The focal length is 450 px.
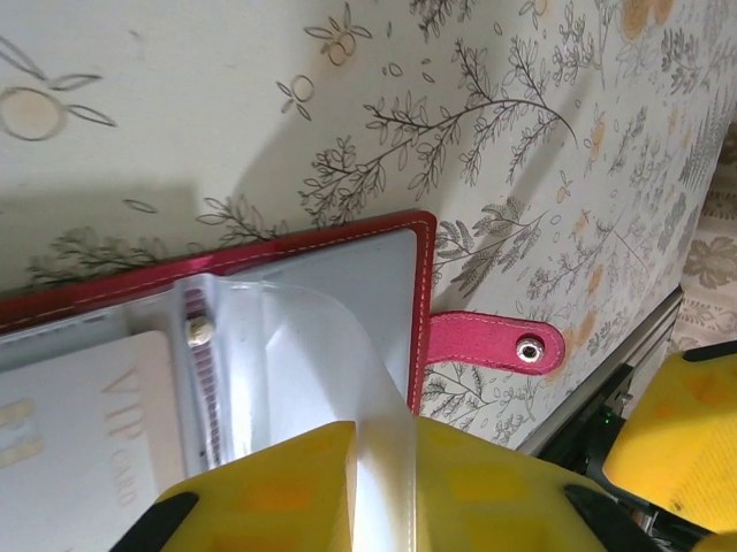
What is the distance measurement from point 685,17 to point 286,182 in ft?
0.99

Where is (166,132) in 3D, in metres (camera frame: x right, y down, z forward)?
(-0.039, -0.027, 0.084)

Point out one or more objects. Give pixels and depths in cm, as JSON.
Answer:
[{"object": "light credit card", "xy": [105, 427], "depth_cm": 8.2}]

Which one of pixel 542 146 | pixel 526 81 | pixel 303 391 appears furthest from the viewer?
pixel 542 146

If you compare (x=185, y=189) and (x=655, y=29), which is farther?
(x=655, y=29)

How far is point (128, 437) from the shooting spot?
8.6 centimetres

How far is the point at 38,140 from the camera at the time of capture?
0.07 meters

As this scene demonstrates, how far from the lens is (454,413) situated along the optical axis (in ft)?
0.68

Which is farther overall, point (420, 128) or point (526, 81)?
point (526, 81)

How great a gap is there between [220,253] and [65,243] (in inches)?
1.13

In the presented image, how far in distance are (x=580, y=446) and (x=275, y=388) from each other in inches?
13.53

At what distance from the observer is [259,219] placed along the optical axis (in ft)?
0.34

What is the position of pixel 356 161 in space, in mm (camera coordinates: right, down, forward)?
(-4, -31, 119)

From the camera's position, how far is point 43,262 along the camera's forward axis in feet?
0.25

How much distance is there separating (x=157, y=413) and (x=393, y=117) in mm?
93

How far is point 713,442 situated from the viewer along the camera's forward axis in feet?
0.33

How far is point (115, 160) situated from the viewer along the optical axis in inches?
3.12

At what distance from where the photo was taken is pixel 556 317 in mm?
266
